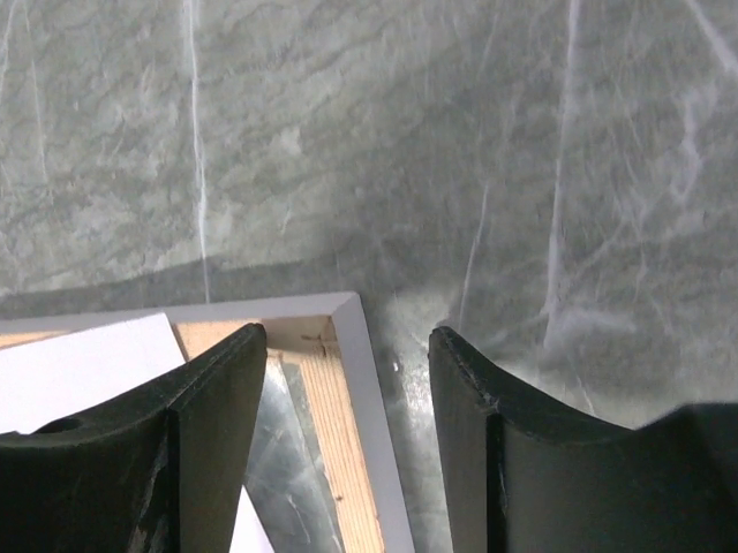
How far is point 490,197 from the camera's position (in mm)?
135

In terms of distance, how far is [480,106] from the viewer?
0.13m

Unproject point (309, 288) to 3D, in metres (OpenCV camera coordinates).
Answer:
(-0.020, 0.004, 0.166)

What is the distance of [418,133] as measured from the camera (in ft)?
0.45

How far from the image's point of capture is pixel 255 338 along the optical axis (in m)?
0.14

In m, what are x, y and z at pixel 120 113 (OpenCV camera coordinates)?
(-0.087, -0.057, 0.174)

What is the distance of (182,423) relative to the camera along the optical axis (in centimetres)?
8.5

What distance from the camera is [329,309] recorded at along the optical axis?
0.478 ft

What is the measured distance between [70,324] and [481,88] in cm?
18.0

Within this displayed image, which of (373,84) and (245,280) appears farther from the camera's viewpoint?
(245,280)

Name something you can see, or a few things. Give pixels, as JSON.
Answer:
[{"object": "glossy clear pane", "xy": [279, 461]}]

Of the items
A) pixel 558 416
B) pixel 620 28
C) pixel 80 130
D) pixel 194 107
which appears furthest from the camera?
pixel 80 130

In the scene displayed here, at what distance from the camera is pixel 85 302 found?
210 mm

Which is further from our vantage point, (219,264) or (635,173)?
(219,264)

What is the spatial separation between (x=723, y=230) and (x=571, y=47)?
56 millimetres

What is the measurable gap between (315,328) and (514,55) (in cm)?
9.0

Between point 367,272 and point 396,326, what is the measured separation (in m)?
0.02

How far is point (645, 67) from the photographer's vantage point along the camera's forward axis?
11.4 centimetres
